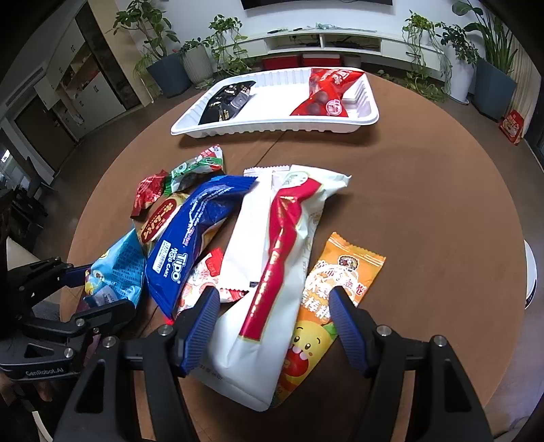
Find the distance between the white-and-red pack at (272, 272) and the camera. I'd say 106 mm.
the orange packet at (326, 299) further than 60 mm from cam
Answer yes or no. yes
Depth of pixel (192, 75) minus depth of the round brown table at (424, 211)? My estimate is 1360 mm.
How much further away from here is pixel (140, 333) than pixel (321, 316)? Estimated 20 mm.
How far does the camera sit from pixel (119, 270)? Pixel (119, 270) sits about 132 mm away.
Which one's further back, pixel (171, 208) or pixel (394, 305)? Pixel (171, 208) sits farther back.
